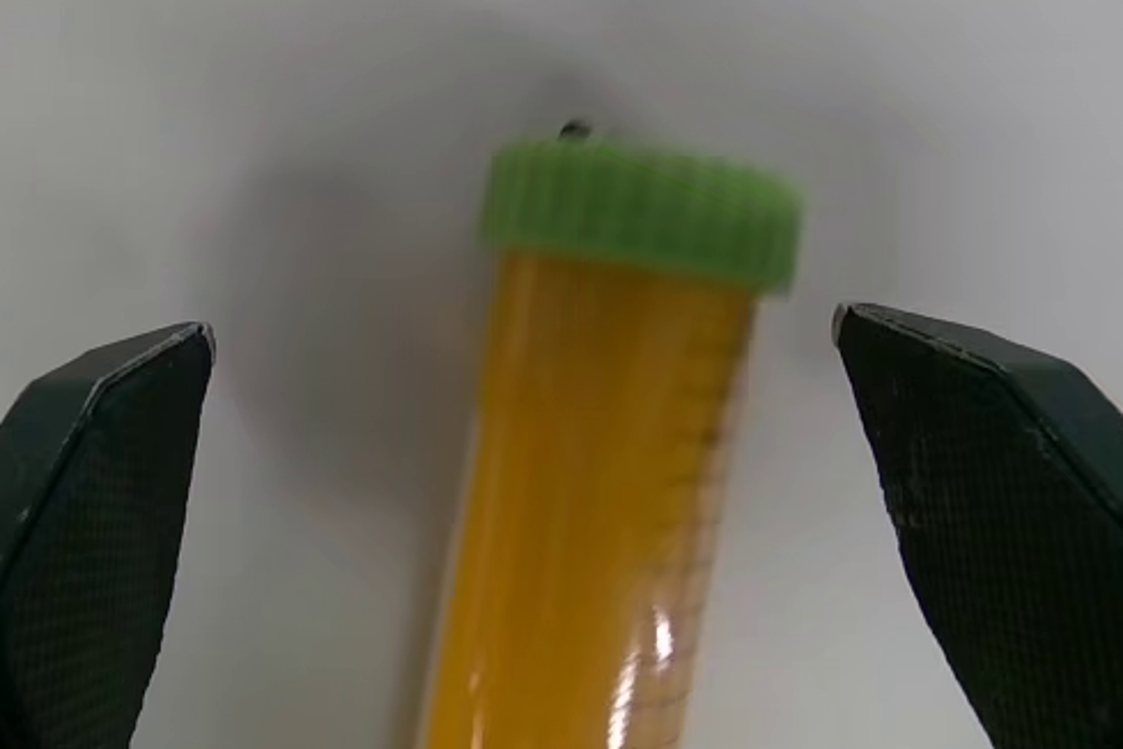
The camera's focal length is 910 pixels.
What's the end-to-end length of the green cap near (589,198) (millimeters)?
37 millimeters.

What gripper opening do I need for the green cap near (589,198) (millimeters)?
12 millimeters.

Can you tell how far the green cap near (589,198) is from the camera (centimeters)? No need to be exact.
9 centimeters.

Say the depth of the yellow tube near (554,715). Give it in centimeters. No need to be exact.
10 centimeters.

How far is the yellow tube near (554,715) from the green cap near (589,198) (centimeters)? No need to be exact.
6 centimeters.

